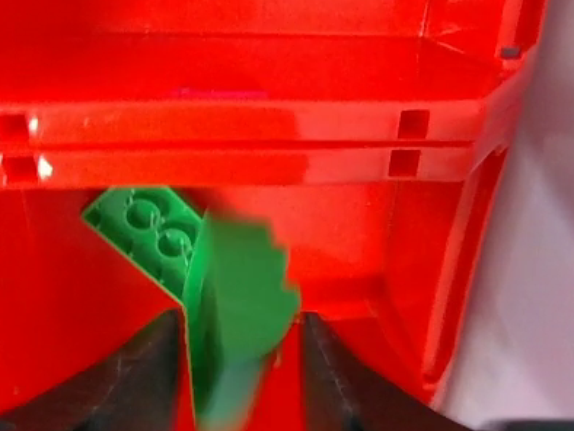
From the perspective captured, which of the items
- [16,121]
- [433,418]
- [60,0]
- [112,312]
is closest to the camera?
[433,418]

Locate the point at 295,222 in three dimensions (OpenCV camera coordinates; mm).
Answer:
(3, 3, 231)

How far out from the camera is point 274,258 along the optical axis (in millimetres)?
152

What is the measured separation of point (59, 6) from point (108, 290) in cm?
10.9

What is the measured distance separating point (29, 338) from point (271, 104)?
0.415 ft

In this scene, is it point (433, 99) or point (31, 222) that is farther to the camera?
point (31, 222)

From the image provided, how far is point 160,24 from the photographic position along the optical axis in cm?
18.8

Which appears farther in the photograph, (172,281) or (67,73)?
(172,281)

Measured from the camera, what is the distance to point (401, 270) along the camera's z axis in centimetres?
23.2

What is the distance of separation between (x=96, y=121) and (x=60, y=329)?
13.0cm

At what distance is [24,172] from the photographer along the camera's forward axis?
125 millimetres

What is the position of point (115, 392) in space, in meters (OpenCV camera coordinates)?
(-0.027, 0.028, 0.088)

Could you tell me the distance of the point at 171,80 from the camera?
0.140 meters

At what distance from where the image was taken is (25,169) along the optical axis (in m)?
0.125

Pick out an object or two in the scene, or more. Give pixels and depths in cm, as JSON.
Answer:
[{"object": "green brick", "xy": [147, 232], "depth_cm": 20.7}]

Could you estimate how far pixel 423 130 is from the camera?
13.6cm

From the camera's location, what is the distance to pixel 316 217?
9.14 inches

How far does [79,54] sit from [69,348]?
0.125 meters
